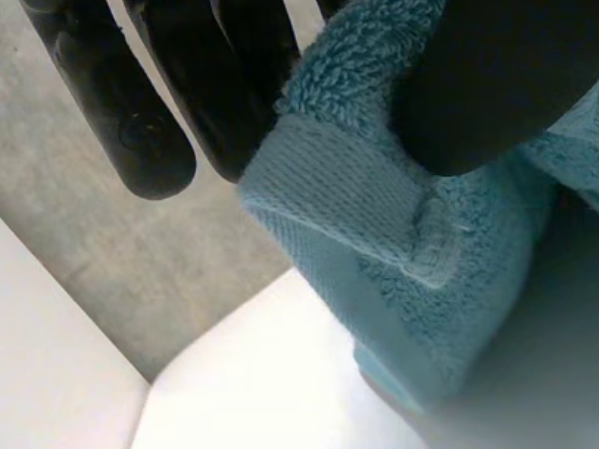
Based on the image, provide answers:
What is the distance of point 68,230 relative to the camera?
0.60m

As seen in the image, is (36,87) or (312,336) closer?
(312,336)

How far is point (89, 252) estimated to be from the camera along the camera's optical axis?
2.004 feet

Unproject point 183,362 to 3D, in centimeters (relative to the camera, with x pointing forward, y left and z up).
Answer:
(60.1, 11.9, -14.1)

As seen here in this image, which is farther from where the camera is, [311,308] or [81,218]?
[81,218]

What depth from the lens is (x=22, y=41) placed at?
56.2 centimetres

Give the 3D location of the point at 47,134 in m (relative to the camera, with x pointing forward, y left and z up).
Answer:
(0.582, 0.254, 0.091)

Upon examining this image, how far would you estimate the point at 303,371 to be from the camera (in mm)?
404

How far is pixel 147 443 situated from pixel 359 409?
0.800 feet

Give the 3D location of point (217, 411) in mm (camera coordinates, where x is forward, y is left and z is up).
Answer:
(447, 62, -141)

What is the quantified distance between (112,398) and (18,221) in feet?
0.68

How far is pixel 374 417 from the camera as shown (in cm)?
30.7

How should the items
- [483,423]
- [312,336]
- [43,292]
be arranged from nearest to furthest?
1. [483,423]
2. [312,336]
3. [43,292]

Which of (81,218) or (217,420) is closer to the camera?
(217,420)

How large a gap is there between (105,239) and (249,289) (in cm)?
16.1

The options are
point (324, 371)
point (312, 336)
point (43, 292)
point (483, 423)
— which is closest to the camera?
point (483, 423)

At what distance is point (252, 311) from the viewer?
59.6 centimetres

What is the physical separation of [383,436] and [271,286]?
337mm

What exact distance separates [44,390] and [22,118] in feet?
0.90

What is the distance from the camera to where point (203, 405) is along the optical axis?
47.4 centimetres

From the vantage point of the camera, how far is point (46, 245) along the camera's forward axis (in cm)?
60.4

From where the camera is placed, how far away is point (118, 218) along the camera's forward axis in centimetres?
60.6

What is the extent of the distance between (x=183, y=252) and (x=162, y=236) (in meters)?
0.03
